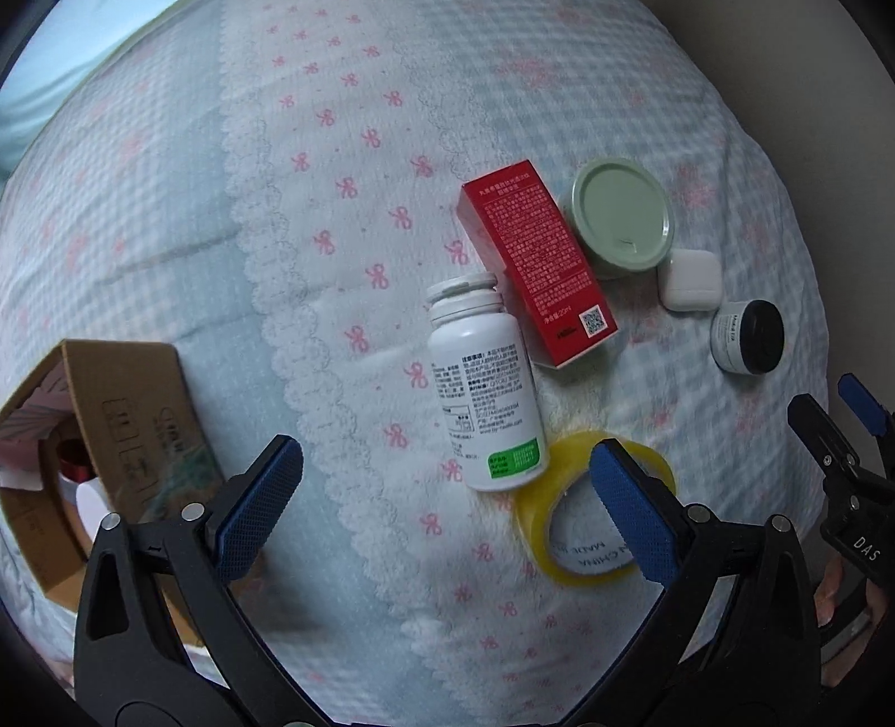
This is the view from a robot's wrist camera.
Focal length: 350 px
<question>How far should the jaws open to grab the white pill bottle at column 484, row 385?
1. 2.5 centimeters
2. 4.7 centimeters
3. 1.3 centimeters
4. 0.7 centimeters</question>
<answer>2.</answer>
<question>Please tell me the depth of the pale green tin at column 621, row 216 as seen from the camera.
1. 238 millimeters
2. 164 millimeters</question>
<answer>2.</answer>
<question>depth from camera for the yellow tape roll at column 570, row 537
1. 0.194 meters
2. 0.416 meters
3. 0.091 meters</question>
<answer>1.</answer>
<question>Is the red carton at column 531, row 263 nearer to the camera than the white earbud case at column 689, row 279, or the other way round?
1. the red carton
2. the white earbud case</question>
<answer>1.</answer>
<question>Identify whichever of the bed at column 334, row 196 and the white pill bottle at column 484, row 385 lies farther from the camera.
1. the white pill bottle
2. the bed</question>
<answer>2.</answer>
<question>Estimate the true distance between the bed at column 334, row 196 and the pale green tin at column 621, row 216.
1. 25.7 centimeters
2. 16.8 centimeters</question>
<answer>2.</answer>
